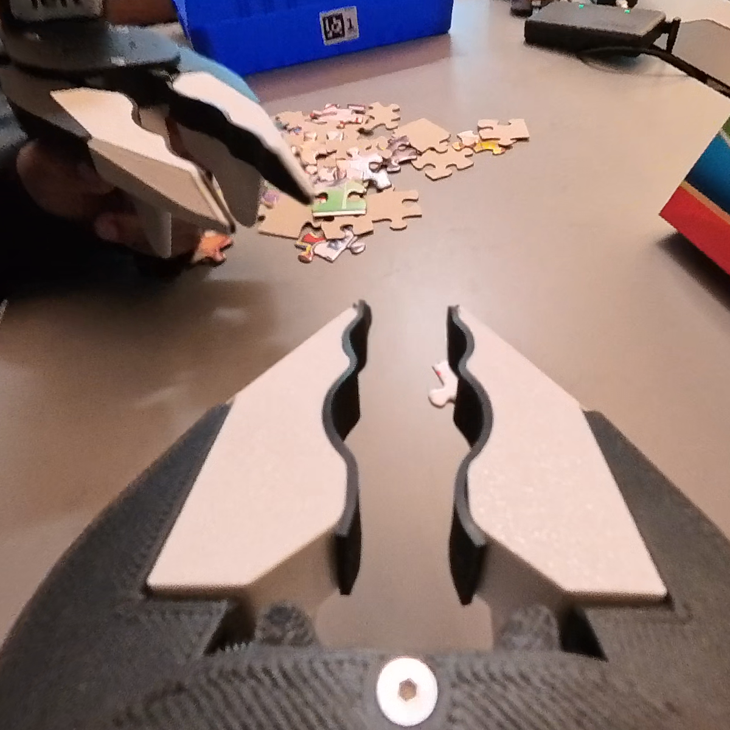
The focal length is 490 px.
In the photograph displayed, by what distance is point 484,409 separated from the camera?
3.73 inches

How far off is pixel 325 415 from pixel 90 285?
0.970 ft

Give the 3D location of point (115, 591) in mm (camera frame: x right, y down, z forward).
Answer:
(-31, 29, 67)

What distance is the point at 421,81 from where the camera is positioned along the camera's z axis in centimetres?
47.6

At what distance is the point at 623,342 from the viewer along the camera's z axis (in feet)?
0.816

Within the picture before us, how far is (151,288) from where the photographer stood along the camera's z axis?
32.2 centimetres

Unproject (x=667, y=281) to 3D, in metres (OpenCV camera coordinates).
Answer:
(0.180, -0.049, 0.271)

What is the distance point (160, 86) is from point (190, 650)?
0.257 m

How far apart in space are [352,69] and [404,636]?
0.527 meters

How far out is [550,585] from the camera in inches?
2.47

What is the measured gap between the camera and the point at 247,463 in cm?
8.4

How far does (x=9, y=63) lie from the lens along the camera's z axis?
23.2 centimetres

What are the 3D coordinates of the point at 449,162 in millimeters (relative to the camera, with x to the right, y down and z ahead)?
(70, -160, 376)

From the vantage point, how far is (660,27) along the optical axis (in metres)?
0.446

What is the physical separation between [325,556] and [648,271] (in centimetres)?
28.6

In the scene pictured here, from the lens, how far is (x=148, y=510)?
0.077 metres

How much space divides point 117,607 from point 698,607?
72 millimetres
